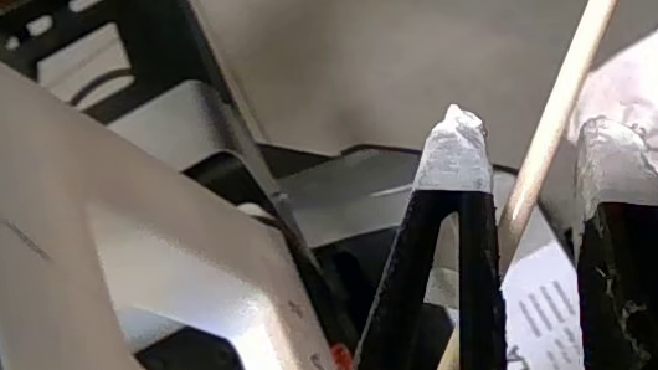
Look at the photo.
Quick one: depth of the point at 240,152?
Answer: 473 millimeters
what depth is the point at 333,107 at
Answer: 999 millimeters
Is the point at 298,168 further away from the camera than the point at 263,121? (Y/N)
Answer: N
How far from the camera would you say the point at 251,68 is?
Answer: 1061 millimeters
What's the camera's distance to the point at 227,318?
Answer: 390 millimeters
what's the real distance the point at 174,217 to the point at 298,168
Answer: 394 millimeters
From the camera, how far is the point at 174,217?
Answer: 336 millimeters
